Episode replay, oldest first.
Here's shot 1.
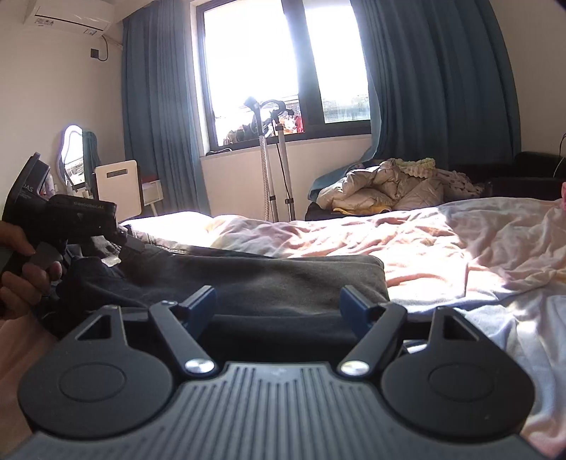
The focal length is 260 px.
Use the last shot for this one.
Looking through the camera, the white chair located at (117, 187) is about 130 cm away.
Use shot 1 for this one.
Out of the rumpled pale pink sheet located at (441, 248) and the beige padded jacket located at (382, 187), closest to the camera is the rumpled pale pink sheet.
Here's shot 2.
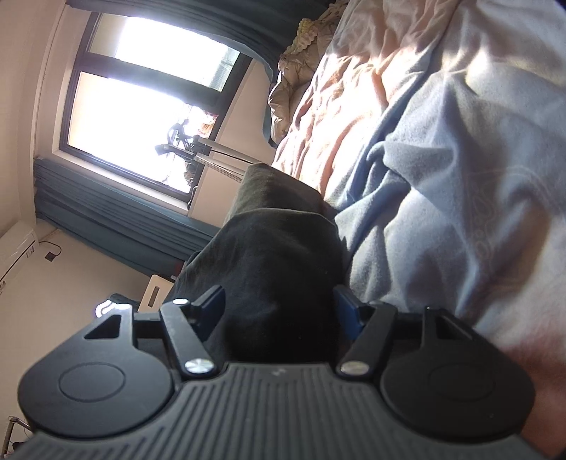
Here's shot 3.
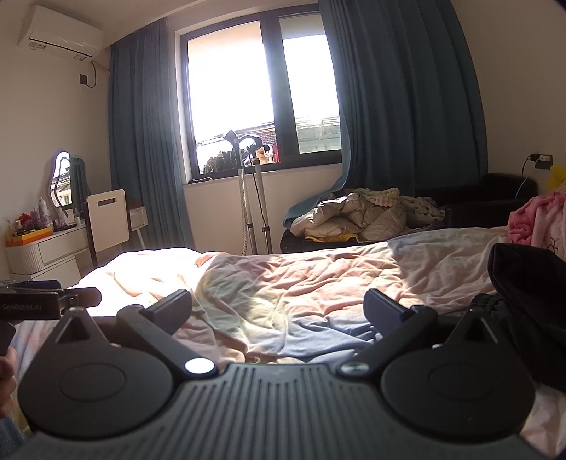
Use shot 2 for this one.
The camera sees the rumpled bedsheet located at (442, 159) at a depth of 10 cm.
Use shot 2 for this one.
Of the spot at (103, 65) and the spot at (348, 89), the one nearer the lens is the spot at (348, 89).
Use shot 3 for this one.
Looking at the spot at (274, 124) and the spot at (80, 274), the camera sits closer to the spot at (80, 274).
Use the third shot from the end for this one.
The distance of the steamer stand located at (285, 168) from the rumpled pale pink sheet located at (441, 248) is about 109 cm.
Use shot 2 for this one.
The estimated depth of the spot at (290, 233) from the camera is 19 cm.
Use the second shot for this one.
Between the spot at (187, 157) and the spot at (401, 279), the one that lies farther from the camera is the spot at (187, 157).
